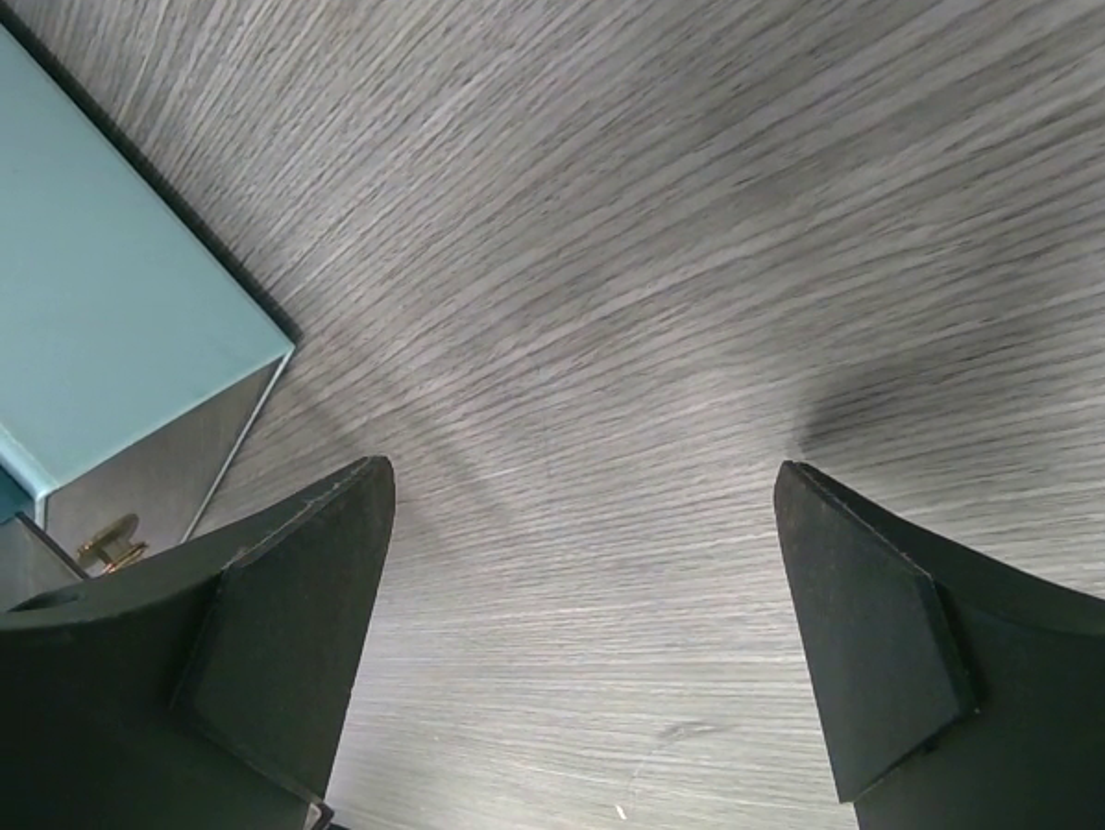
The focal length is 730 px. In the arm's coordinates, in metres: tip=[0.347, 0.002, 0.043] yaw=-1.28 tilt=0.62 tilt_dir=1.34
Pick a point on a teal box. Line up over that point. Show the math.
Teal box: at (145, 363)
Spot straight below the gripper: (646, 405)
Error right in the picture ≈ -0.129 m
Error up in the picture ≈ -0.006 m (as if seen from straight overhead; perspective puts the point's pixel above the landing spot)
Picture right, in the arm's axes = (cos(yaw), sin(yaw)) = (cos(-1.28), sin(-1.28)) = (0.287, -0.958)
Picture up, in the arm's axes = (-sin(yaw), cos(yaw)) = (0.958, 0.287)
Move = error right × picture right + error up × picture up = -0.129 × (0.287, -0.958) + (-0.006) × (0.958, 0.287) = (-0.043, 0.122) m
Goal = tip + move = (0.347, 0.002) + (-0.043, 0.122) = (0.304, 0.124) m
Distance to move = √((-0.043)² + 0.122²) = 0.129 m
Already lined up (within 0.02 m)? 0.129 ≥ 0.02, so no
